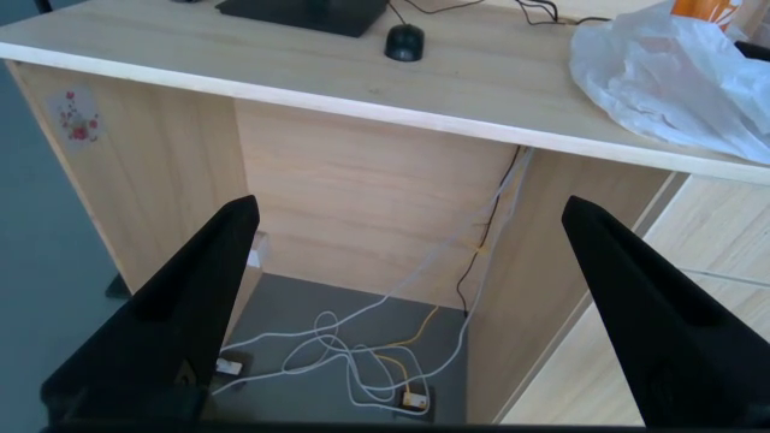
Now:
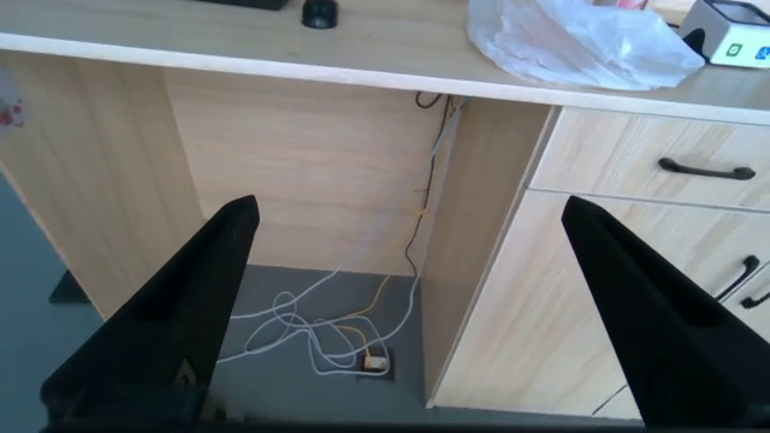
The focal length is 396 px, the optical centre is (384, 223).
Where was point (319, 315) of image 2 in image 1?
[360, 341]
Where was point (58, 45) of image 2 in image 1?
[135, 70]
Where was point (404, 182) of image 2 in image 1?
[465, 214]
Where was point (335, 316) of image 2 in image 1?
[376, 344]
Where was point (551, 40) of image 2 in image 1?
[688, 96]
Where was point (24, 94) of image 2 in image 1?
[101, 109]
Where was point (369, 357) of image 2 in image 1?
[409, 394]
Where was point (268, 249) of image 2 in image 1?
[318, 267]
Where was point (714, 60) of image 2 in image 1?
out of view
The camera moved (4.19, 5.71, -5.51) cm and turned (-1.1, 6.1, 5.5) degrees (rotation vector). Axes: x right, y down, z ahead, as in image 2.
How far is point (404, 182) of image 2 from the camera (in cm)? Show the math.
Match in image 1: (465, 214)
Lens distortion: small
With the camera's turn undone = (465, 214) rotated by (1.1, -6.1, -5.5) degrees = (420, 201)
Shift in y = 201 - 182 = 19 px
Pixels from centre = 201 - 223 = -22 px
Depth = (focal length · move down - pixels from centre · move ahead) / shift = (396 · 5.71 - (-22) · (-5.51)) / 19 = (2261.16 - 121.22) / 19 = 2139.94 / 19 = 112.6 cm
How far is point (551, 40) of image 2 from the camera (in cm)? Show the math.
Match in image 1: (688, 96)
Lens distortion: small
With the camera's turn undone = (688, 96) rotated by (1.1, -6.1, -5.5) degrees = (615, 72)
Shift in x = 615 - 551 = 64 px
Pixels from centre = 615 - 384 = 231 px
Depth = (focal length · move right - pixels from centre · move ahead) / shift = (396 · 4.19 - 231 · (-5.51)) / 64 = (1659.24 - (-1272.81)) / 64 = 2932.05 / 64 = 45.8 cm
